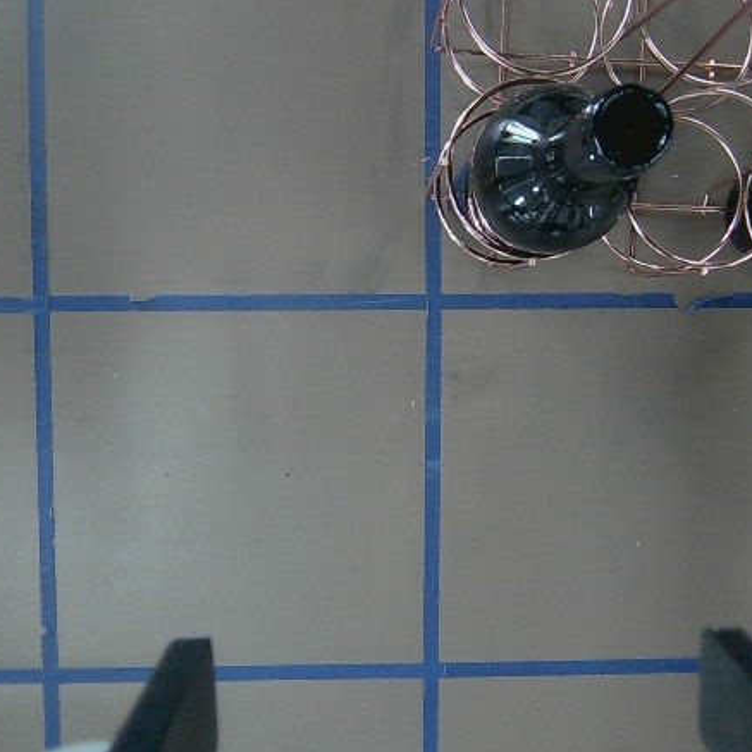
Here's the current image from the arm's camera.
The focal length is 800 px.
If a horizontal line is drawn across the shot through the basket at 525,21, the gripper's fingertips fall below it.
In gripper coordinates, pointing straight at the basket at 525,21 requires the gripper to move up.
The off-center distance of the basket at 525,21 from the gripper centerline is 0.069 m to the right.
